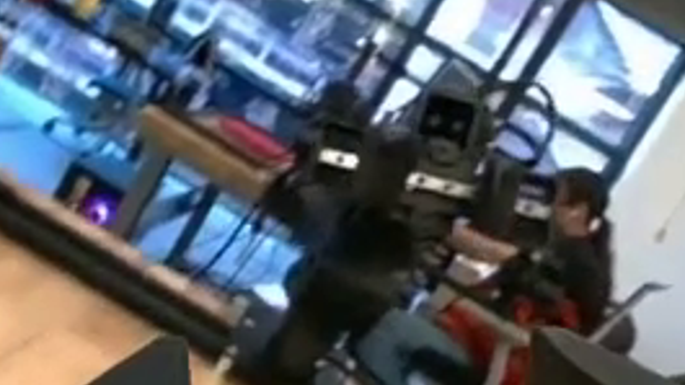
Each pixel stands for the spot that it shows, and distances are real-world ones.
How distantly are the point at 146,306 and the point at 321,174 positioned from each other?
0.252m

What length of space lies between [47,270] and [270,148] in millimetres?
1802

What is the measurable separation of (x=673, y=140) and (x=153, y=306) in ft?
13.937

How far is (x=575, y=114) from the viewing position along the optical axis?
472.6 cm

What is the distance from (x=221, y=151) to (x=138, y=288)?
1292mm

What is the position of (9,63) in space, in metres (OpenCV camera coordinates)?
(-1.823, -0.704, 4.460)

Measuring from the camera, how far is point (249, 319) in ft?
2.803

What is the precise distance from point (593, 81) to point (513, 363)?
275.3cm

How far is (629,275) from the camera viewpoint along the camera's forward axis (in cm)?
451.2

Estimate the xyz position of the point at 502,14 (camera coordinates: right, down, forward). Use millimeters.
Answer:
(866, -973, 4707)

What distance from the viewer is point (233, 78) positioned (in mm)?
4586

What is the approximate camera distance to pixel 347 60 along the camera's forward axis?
15.237ft

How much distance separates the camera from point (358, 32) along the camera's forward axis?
4.642 m

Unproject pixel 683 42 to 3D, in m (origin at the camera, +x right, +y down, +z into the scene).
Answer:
(1.827, -0.803, 4.682)

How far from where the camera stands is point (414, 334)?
2407 millimetres

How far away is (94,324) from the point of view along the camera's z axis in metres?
0.692

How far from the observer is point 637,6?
4.691m
